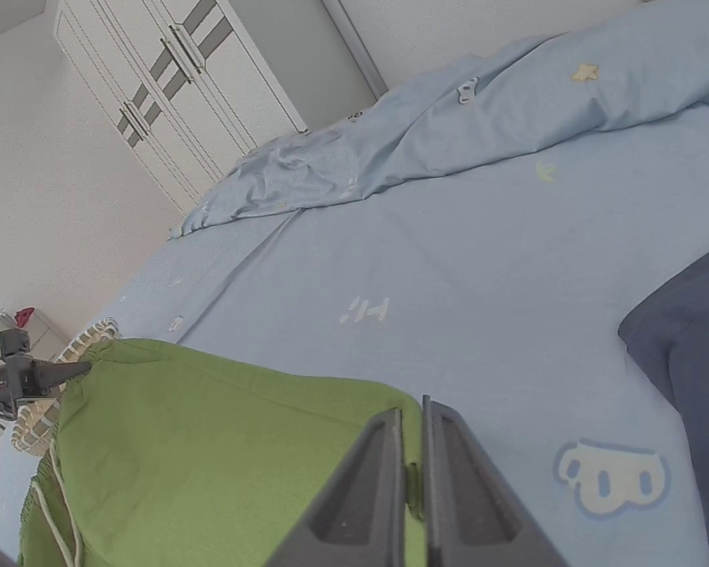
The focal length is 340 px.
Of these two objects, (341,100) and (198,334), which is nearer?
(198,334)

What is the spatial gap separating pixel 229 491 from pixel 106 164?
2.761 metres

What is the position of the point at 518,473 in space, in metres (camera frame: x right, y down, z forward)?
(0.078, 0.098, 0.150)

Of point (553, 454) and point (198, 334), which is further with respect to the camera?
point (198, 334)

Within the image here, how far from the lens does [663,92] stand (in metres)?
0.230

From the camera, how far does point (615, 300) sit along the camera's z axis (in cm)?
17.5

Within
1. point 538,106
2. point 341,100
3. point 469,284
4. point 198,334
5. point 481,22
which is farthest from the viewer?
point 341,100

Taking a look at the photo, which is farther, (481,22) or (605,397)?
(481,22)

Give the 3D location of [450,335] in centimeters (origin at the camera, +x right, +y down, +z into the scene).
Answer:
(6.7, 3.8, 23.7)

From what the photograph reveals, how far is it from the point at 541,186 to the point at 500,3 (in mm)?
1171

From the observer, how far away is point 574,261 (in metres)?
0.214

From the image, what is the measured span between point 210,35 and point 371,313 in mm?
1353

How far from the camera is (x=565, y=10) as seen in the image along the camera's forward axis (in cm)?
82.5

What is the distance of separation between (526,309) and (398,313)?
0.107m

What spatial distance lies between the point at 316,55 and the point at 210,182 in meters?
0.955

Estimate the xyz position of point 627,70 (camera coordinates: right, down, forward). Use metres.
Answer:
(0.294, -0.226, 0.253)

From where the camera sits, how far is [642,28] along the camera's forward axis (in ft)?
0.844

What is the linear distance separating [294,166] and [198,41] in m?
0.984

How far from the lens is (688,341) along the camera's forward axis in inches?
4.71

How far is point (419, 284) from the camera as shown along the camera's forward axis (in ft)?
0.969

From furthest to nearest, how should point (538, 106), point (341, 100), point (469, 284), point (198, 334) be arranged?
point (341, 100) → point (198, 334) → point (538, 106) → point (469, 284)

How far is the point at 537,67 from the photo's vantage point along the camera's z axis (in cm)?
35.5

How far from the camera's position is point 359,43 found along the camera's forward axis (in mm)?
1319
